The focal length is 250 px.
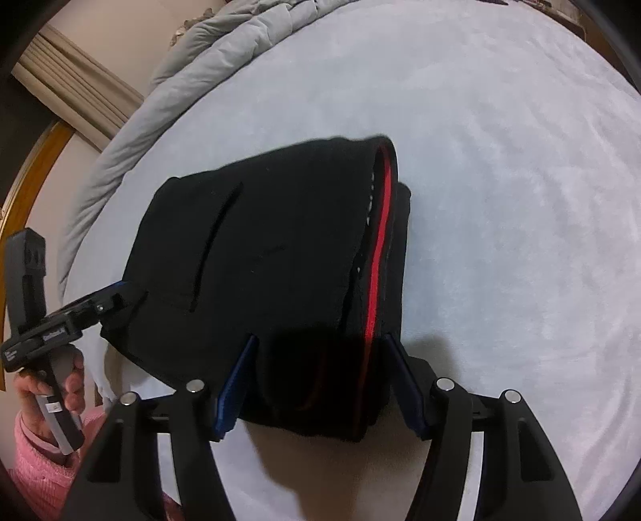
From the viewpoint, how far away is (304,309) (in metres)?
0.118

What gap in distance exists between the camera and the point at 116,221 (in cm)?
41.1

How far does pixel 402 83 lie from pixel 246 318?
1.038ft

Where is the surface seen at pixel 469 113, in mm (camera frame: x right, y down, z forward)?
(149, -162, 178)

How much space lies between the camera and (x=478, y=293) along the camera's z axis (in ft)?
0.396

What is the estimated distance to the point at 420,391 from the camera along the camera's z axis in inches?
2.75

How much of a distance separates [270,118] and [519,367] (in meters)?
0.391

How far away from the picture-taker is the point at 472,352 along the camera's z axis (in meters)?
0.112

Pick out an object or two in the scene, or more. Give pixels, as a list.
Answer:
- rumpled grey duvet (192, 76)
- pink sleeve (36, 461)

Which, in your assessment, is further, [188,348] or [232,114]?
[232,114]

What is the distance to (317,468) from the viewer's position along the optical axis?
0.123 meters

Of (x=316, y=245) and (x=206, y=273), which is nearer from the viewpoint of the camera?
(x=316, y=245)

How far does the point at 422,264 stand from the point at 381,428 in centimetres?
10.1

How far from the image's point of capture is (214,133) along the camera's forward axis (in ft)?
1.177

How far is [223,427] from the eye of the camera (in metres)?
0.062

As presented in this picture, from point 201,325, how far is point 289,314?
0.224ft

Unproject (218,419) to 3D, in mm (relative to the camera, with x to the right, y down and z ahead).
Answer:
(-32, 45, 62)

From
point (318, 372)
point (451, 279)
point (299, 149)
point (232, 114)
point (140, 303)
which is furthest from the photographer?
point (232, 114)
